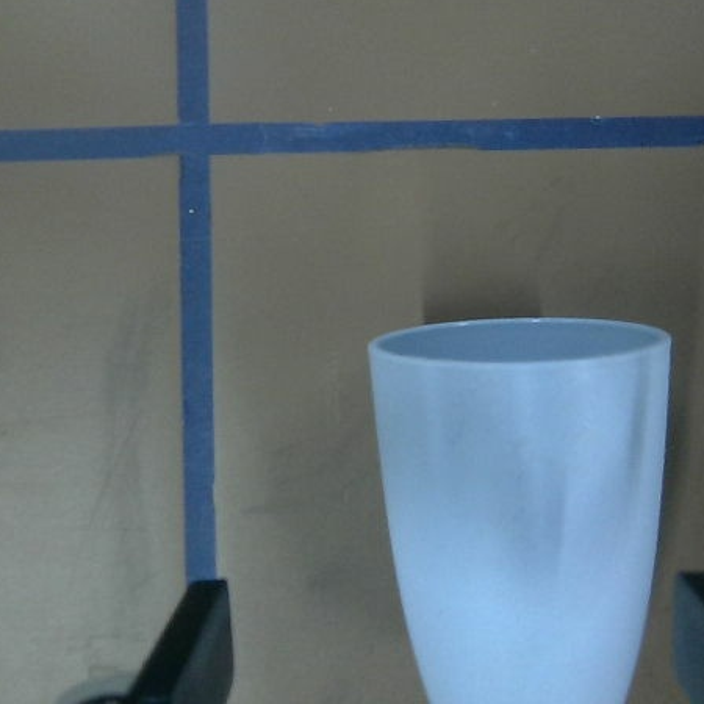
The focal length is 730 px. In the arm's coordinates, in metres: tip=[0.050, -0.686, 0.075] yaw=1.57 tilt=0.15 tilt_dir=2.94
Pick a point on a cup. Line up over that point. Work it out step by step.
Cup: pixel (520, 426)
Spot straight below the gripper: (440, 571)
Gap right in the image ≈ 0.018 m
Gap up in the image ≈ 0.036 m
Image right, in the arm's axes = (cos(yaw), sin(yaw)) = (cos(1.57), sin(1.57)) = (0.001, 1.000)
Image up, in the arm's axes = (-sin(yaw), cos(yaw)) = (-1.000, 0.001)
Move = gap right * image right + gap up * image up = 0.018 * (0.001, 1.000) + 0.036 * (-1.000, 0.001) = (-0.036, 0.018) m
Target = tip + move = (0.050, -0.686) + (-0.036, 0.018) = (0.014, -0.668) m
Distance to move = sqrt((-0.036)^2 + 0.018^2) = 0.040 m
Lined up before moving (within 0.02 m)? 0.040 >= 0.02, so no
